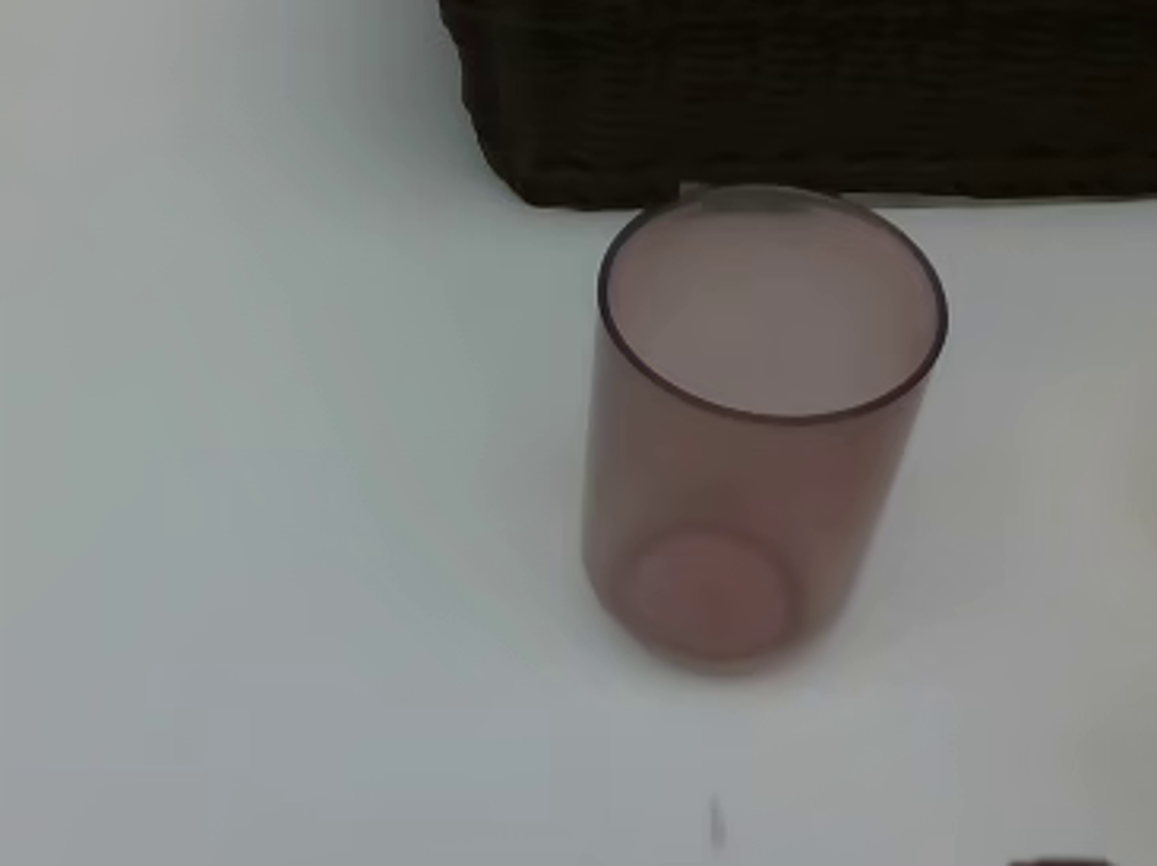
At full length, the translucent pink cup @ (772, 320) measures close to 4 in.
